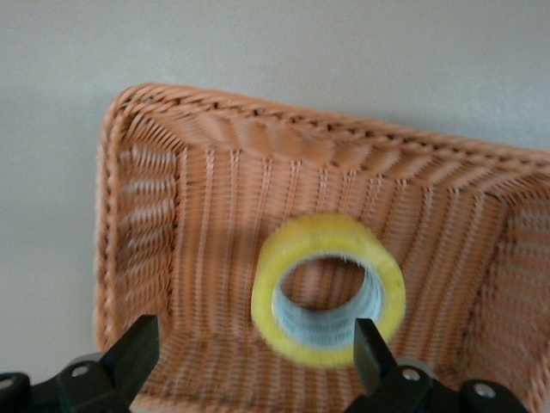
> How far do I shift left or right to line up with the tape at (331, 231)? Tell me briefly.
Probably 0.048 metres to the right.
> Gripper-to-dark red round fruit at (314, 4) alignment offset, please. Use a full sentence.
No dark red round fruit in view, so I can't say.
